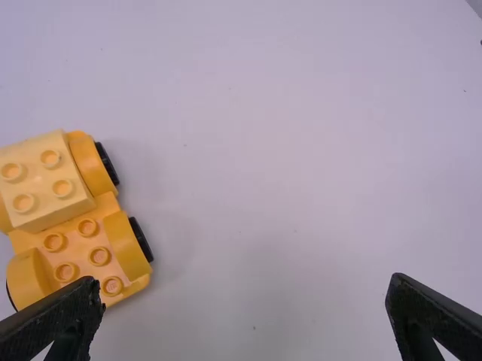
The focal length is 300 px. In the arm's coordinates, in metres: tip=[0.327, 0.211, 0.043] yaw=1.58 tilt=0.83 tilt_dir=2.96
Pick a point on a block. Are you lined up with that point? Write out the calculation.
Block: pixel (44, 191)
Going straight down, the gripper lands at: (215, 293)
Offset right in the image: about -0.084 m
Offset up in the image: about 0.043 m
Image right, in the arm's axes = (cos(yaw), sin(yaw)) = (cos(1.58), sin(1.58)) = (-0.009, 1.000)
Image up, in the arm's axes = (-sin(yaw), cos(yaw)) = (-1.000, -0.009)
Move = offset right * image right + offset up * image up = -0.084 * (-0.009, 1.000) + 0.043 * (-1.000, -0.009) = (-0.042, -0.084) m
New position = tip + move = (0.327, 0.211) + (-0.042, -0.084) = (0.285, 0.127) m
Distance to move = sqrt((-0.042)^2 + (-0.084)^2) = 0.094 m
Lined up (within 0.02 m)? 0.094 >= 0.02, so no
